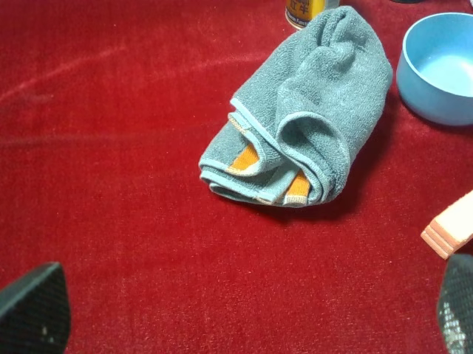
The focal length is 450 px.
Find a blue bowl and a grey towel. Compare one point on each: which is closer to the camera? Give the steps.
Blue bowl: at (440, 66), depth ≈ 48.5 cm
Grey towel: at (303, 110), depth ≈ 34.9 cm
Depths: 34.9 < 48.5
Closer to the camera: grey towel
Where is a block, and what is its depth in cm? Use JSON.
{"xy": [451, 225], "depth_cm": 35.4}
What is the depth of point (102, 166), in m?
0.43
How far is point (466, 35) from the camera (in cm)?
46.8
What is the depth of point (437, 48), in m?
0.48
